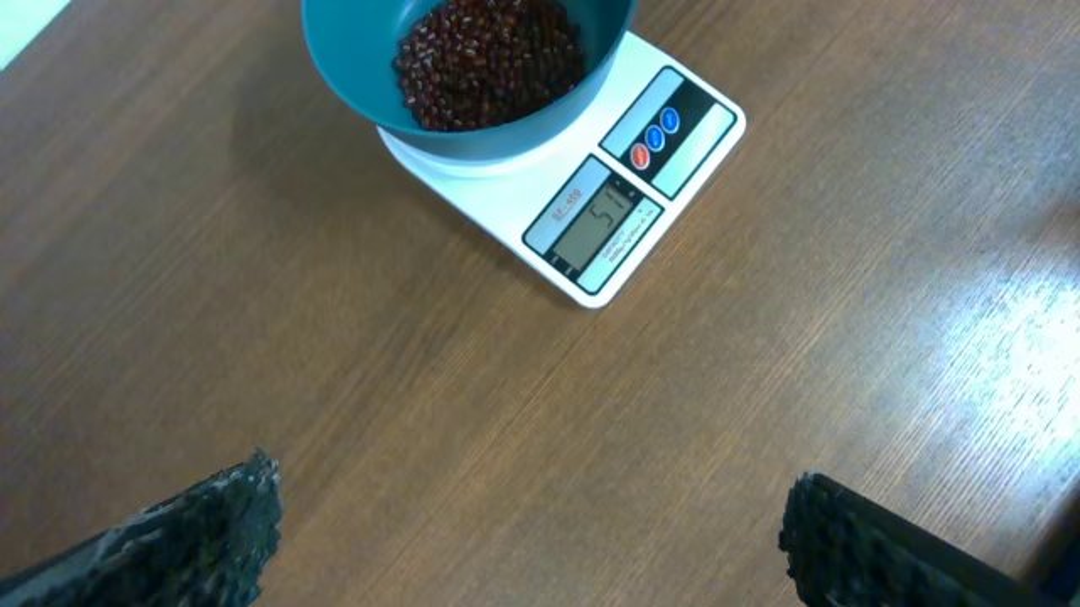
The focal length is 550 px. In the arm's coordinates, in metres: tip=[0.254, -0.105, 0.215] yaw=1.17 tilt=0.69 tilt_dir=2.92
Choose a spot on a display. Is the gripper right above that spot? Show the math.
Display: at (586, 235)
Going straight down, the gripper lands at: (596, 451)
Offset right in the picture ~ -0.003 m
Offset up in the picture ~ 0.123 m
Picture right, in the arm's axes = (cos(yaw), sin(yaw)) = (cos(1.17), sin(1.17)) = (0.390, 0.921)
Picture up, in the arm's axes = (-sin(yaw), cos(yaw)) = (-0.921, 0.390)
Move = offset right * picture right + offset up * picture up = -0.003 * (0.390, 0.921) + 0.123 * (-0.921, 0.390) = (-0.114, 0.045) m
Goal = tip + move = (0.254, -0.105) + (-0.114, 0.045) = (0.140, -0.060) m
Distance to move = sqrt((-0.114)**2 + 0.045**2) = 0.123 m
Lined up (within 0.02 m)? 0.123 >= 0.02, so no
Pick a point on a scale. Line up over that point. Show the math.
Scale: at (579, 201)
Going straight down, the gripper lands at: (596, 451)
Offset right in the picture ~ -0.008 m
Offset up in the picture ~ 0.143 m
Picture right, in the arm's axes = (cos(yaw), sin(yaw)) = (cos(1.17), sin(1.17)) = (0.390, 0.921)
Picture up, in the arm's axes = (-sin(yaw), cos(yaw)) = (-0.921, 0.390)
Move = offset right * picture right + offset up * picture up = -0.008 * (0.390, 0.921) + 0.143 * (-0.921, 0.390) = (-0.135, 0.048) m
Goal = tip + move = (0.254, -0.105) + (-0.135, 0.048) = (0.119, -0.057) m
Distance to move = sqrt((-0.135)**2 + 0.048**2) = 0.143 m
Already lined up (within 0.02 m)? 0.143 >= 0.02, so no
